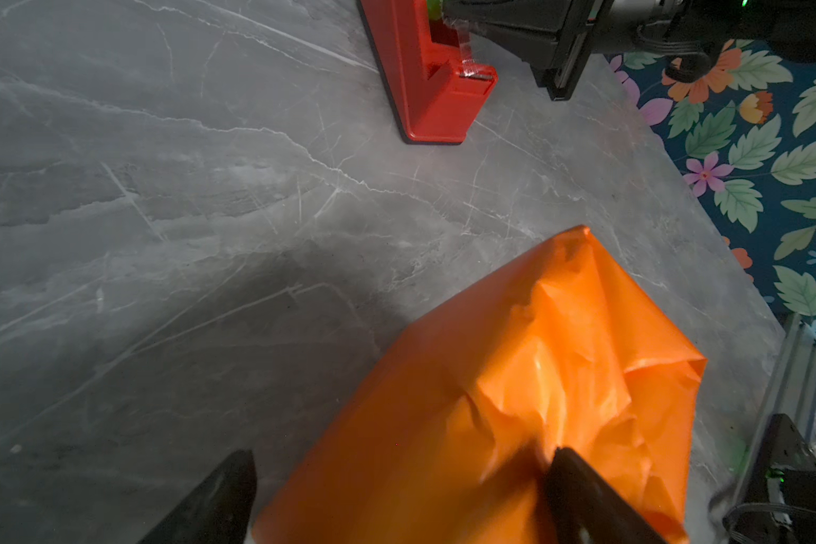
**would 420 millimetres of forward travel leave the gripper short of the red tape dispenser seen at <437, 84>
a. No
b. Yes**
a.

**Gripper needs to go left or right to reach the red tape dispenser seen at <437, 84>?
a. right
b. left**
a.

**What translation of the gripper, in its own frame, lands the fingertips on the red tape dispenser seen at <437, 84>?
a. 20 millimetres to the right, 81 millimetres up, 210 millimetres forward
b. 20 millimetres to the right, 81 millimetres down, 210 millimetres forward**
a.

